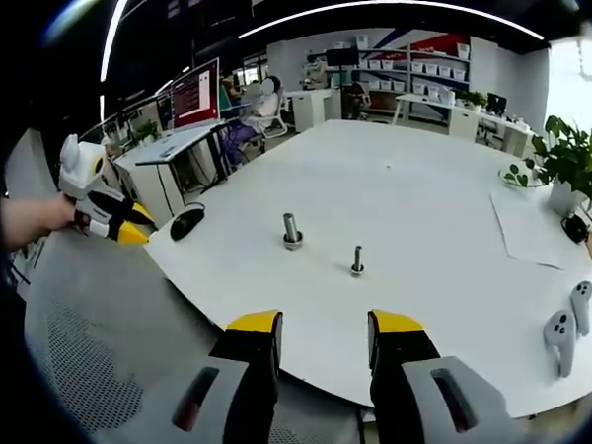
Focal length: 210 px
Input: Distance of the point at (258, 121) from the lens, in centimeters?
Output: Approximately 233.5 cm.
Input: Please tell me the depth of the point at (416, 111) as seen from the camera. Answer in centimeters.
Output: 396.8 cm.
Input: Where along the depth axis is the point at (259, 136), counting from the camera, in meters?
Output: The point at (259, 136) sits about 2.398 m away.
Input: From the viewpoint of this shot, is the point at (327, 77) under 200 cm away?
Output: No.
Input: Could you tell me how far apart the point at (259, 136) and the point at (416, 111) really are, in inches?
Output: The distance is about 160.8 in.
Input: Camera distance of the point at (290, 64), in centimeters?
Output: Close to 445.4 cm.
